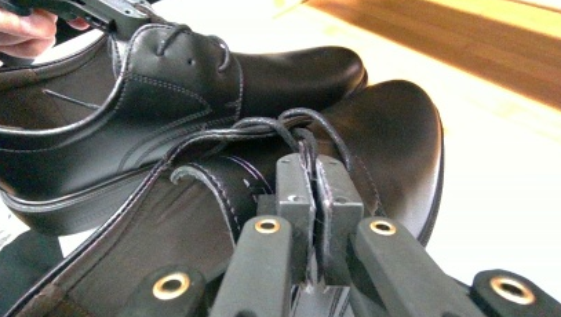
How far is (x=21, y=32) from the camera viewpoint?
170mm

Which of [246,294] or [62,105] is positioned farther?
[62,105]

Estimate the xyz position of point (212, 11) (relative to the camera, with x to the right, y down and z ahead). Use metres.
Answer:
(-0.101, -0.219, 0.440)

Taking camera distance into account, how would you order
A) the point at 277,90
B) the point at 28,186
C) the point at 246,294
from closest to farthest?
the point at 246,294 → the point at 28,186 → the point at 277,90

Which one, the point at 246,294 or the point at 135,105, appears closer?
the point at 246,294

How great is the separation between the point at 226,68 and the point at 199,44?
0.020 metres

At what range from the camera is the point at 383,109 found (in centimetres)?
19.1

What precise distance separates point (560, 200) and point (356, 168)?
0.528 feet

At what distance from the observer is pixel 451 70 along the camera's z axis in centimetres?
27.9

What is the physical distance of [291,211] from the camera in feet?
0.251

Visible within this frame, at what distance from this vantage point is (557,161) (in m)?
0.208

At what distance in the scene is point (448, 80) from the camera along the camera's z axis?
0.272 metres

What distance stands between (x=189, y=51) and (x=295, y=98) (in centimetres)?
8.0

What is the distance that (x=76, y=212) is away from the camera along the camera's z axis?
162mm

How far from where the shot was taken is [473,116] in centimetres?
24.4

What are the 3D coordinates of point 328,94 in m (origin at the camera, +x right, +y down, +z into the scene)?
(0.037, -0.050, 0.232)

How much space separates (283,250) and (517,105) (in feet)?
0.889

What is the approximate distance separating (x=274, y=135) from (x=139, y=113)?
7.5 centimetres

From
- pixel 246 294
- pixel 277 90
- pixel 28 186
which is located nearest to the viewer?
pixel 246 294

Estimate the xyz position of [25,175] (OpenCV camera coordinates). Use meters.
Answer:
(-0.128, 0.009, 0.147)

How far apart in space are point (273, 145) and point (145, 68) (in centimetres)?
7.8

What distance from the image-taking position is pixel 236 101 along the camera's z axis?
0.187 metres
